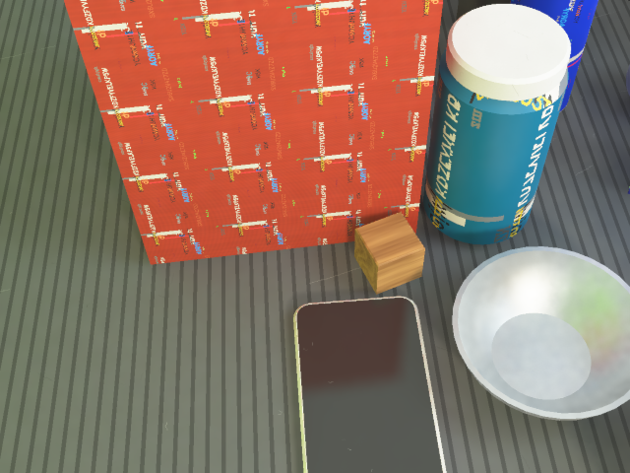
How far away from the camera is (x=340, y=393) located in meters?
0.45

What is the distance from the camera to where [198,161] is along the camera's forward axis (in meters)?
0.44

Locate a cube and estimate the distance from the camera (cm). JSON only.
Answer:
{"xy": [389, 252], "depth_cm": 47.7}

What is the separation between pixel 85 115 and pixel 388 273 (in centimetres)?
26.2

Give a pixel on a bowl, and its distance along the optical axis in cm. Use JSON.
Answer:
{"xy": [546, 332], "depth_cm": 47.3}

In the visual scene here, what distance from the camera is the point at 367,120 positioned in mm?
435

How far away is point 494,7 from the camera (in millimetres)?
440

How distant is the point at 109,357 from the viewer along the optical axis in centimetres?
47.6

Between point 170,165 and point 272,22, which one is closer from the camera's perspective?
point 272,22

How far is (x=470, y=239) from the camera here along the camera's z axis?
507mm

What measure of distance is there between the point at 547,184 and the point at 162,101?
269 millimetres

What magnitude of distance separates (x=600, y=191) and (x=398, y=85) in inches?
7.69

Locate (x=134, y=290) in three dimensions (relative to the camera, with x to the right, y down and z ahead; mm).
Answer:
(-111, 33, 503)

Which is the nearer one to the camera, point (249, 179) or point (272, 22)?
point (272, 22)

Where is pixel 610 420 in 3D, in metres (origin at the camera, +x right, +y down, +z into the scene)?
(0.160, 0.099, 0.444)

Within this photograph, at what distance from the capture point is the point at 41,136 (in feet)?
1.92

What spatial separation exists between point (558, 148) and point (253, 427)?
284 millimetres

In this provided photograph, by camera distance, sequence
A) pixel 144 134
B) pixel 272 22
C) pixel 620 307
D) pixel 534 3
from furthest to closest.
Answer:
pixel 534 3 > pixel 620 307 > pixel 144 134 > pixel 272 22

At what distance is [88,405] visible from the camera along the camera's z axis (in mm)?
458
